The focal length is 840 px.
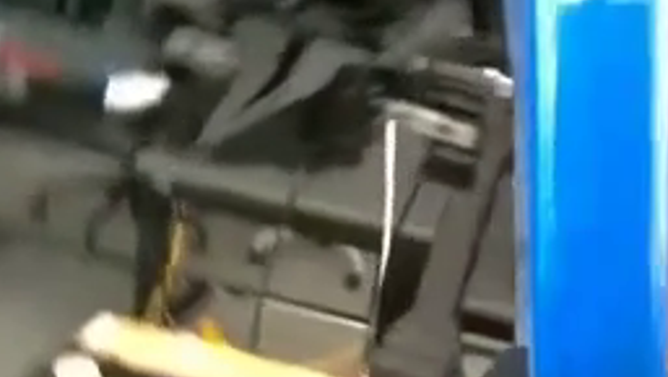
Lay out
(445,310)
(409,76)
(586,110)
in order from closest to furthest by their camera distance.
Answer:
(586,110) → (409,76) → (445,310)

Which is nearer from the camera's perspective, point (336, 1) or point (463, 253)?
point (336, 1)

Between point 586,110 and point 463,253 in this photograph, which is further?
point 463,253

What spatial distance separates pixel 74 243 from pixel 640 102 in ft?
11.13

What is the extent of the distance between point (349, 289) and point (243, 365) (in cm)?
220.1

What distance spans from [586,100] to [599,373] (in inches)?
0.91

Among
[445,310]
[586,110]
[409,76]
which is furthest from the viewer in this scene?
[445,310]

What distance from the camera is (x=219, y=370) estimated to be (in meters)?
0.98

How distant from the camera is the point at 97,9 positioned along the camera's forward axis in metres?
3.77

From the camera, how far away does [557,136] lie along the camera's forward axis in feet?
0.23

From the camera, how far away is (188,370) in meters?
0.97

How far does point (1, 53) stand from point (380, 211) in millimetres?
1571

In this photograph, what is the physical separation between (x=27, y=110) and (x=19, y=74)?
0.294 feet

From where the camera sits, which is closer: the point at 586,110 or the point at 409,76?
the point at 586,110

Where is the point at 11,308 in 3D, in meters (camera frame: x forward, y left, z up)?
(2.794, 0.995, -0.381)

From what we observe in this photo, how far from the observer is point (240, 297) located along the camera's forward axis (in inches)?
118.56

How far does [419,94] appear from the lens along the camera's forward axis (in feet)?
1.42

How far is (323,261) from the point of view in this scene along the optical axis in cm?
338.6

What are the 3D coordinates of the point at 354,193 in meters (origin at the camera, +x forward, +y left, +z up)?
(1.196, -0.034, -0.008)

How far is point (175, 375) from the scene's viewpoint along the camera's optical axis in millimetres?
950

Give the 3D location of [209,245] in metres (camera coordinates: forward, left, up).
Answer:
(3.317, 0.461, -0.223)

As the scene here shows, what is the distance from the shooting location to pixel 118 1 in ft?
12.30

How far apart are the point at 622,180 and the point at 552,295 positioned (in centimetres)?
1.1
